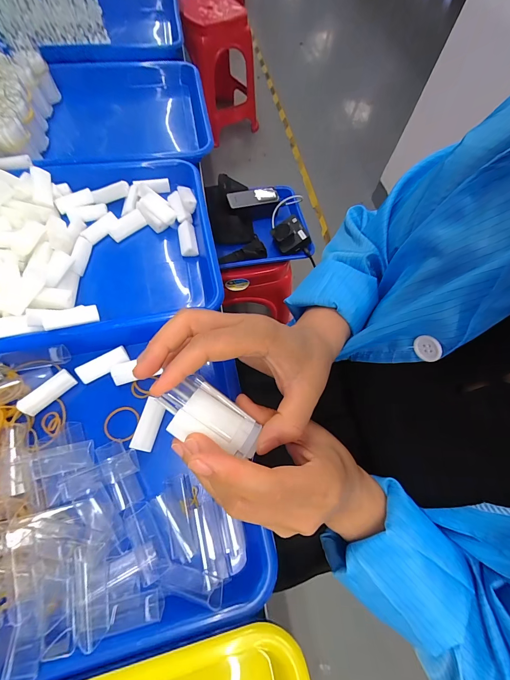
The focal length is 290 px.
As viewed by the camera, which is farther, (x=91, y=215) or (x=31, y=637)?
(x=91, y=215)

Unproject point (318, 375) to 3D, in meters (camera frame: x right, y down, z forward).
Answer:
(0.046, 0.026, 0.212)

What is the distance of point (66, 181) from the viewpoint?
37.6cm

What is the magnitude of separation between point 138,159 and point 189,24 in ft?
5.37

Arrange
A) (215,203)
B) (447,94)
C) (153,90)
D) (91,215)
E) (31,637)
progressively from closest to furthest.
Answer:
(31,637) → (91,215) → (153,90) → (215,203) → (447,94)

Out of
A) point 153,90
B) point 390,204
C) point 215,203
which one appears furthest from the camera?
point 215,203

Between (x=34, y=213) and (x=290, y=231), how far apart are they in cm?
49.1

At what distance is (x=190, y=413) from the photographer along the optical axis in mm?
184

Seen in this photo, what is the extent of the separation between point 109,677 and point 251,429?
167mm

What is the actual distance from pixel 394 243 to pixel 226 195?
57.3cm

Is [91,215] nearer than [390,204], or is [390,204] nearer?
[390,204]

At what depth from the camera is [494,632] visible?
207 millimetres

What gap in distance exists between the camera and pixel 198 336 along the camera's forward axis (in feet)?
0.62

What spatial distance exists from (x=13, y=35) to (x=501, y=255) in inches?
32.50

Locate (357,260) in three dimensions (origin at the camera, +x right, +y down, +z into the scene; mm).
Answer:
(103, -80, 293)

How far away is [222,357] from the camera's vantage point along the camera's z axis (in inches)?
7.46

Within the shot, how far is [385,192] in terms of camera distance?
1470mm

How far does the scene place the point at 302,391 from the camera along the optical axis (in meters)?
0.20

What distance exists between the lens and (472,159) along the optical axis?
0.19 metres

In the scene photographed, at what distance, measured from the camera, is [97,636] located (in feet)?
0.62

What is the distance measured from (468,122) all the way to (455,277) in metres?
1.60

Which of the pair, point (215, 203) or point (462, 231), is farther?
point (215, 203)

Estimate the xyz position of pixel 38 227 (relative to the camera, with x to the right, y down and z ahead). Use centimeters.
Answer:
(-24.3, -12.6, 32.7)
